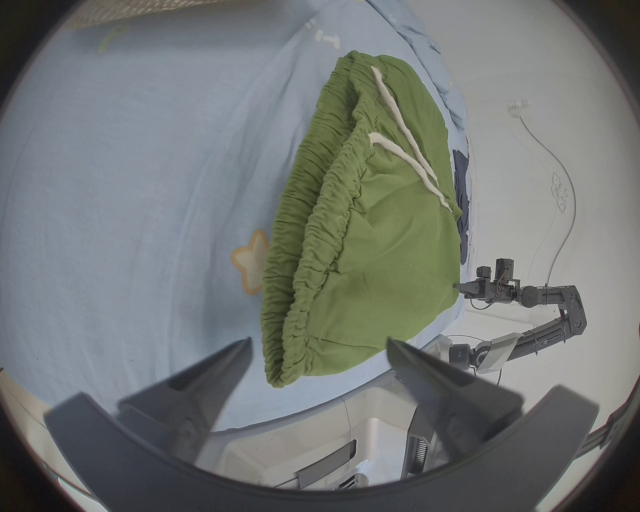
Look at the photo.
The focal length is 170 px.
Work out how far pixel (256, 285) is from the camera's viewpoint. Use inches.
4.1 in.
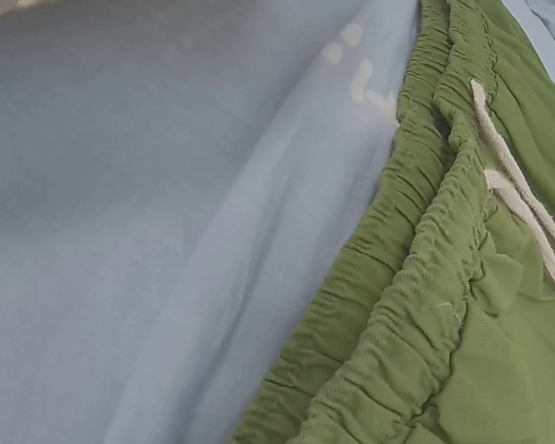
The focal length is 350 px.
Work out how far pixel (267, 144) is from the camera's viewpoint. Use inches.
4.5 in.
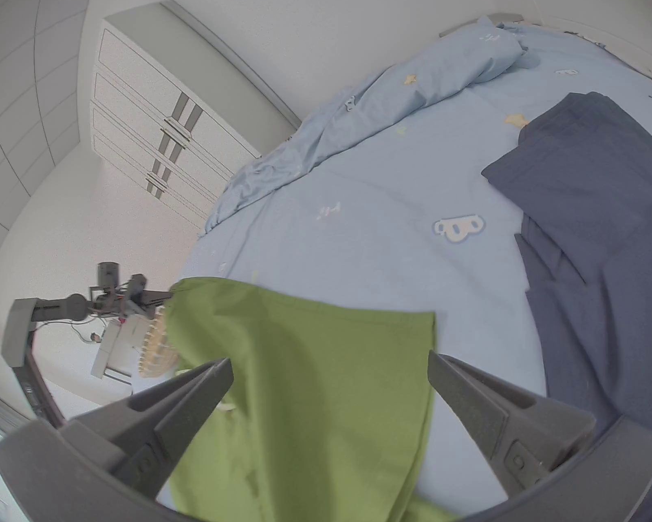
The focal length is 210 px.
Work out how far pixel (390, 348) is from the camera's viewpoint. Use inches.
6.9 in.
